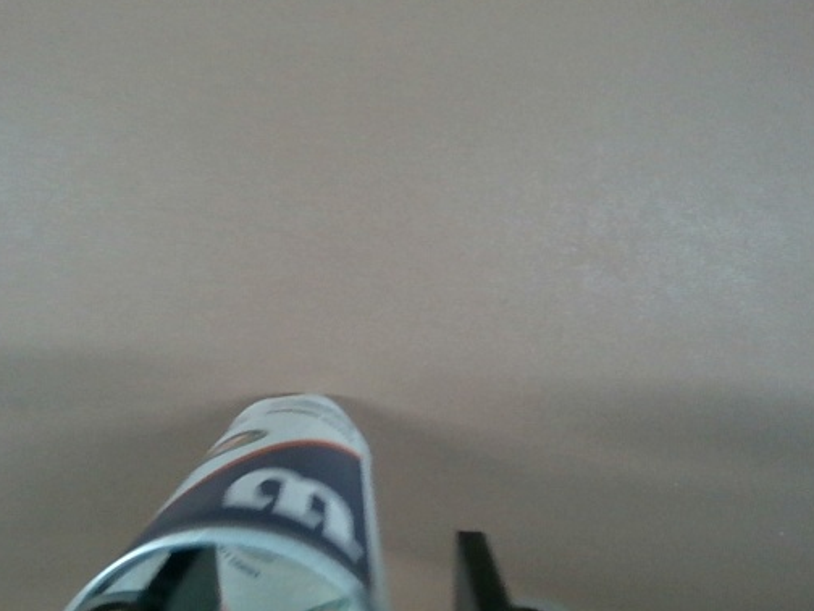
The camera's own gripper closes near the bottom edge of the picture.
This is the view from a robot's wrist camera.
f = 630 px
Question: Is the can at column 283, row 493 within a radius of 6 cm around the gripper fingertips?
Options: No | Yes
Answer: Yes

